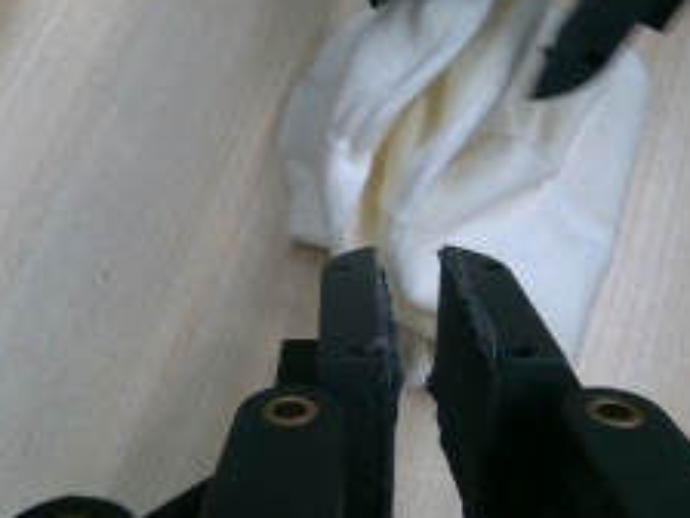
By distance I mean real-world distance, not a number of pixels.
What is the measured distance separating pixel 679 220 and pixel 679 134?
0.03 metres

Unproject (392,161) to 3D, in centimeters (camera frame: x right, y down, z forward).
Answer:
(0.8, -1.5, 10.7)

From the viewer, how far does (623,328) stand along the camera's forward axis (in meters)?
0.16

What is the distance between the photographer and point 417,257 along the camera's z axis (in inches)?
4.25

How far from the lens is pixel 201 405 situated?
0.455 feet

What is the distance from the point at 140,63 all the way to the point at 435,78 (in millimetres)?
85

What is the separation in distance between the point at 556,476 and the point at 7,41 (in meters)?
0.16

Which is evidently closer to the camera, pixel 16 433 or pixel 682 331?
pixel 16 433

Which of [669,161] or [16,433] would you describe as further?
[669,161]

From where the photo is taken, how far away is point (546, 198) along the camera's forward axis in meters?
0.12

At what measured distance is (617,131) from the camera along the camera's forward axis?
0.443 feet

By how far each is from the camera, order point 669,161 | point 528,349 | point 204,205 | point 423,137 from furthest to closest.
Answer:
1. point 669,161
2. point 204,205
3. point 423,137
4. point 528,349

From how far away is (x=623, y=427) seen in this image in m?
0.06

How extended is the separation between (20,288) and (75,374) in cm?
2.2

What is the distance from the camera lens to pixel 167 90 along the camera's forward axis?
0.16m

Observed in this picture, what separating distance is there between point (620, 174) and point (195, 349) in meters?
0.10

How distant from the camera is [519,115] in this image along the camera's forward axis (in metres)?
0.12

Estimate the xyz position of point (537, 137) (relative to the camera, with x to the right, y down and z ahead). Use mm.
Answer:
(36, -23, 125)

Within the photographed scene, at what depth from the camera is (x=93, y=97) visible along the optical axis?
15.8cm

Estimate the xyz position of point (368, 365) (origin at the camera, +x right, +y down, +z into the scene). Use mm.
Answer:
(3, 12, 73)

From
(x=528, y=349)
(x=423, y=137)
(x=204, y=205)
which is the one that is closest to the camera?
(x=528, y=349)

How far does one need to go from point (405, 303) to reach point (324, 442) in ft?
0.16
